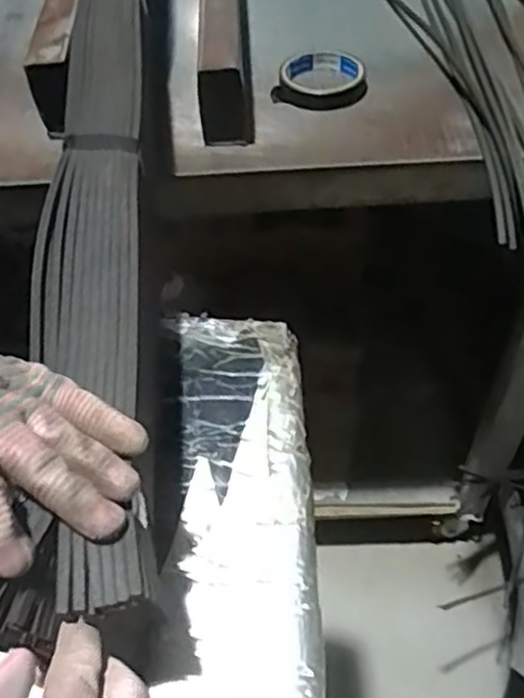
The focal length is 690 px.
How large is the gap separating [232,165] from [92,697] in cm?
49.9

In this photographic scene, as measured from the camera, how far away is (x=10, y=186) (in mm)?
651

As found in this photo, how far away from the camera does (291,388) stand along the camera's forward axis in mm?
513

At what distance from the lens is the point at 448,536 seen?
1.251 metres

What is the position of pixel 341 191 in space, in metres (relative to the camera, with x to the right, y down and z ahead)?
(0.076, -0.151, 0.675)

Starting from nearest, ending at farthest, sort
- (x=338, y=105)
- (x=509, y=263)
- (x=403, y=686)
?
(x=338, y=105) → (x=403, y=686) → (x=509, y=263)

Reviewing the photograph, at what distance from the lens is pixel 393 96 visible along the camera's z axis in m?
0.722

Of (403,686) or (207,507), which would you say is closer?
(207,507)

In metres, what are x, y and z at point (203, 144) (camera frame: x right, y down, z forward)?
(-0.058, -0.200, 0.687)

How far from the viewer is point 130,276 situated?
0.427 m

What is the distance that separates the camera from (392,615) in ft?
3.870

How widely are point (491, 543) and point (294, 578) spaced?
3.090 feet

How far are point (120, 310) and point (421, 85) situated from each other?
47.0cm

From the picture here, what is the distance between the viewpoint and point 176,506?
45.2cm

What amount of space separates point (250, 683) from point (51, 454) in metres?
0.175

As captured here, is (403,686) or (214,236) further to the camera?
(214,236)

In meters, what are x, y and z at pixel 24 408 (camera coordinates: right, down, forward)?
(-0.115, 0.029, 0.334)

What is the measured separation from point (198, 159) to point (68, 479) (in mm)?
419

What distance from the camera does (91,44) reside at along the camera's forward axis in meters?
0.592

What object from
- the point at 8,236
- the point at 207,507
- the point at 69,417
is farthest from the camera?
the point at 8,236

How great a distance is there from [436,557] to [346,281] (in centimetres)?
54.8

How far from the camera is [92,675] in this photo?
0.286m

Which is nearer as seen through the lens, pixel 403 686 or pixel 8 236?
pixel 403 686
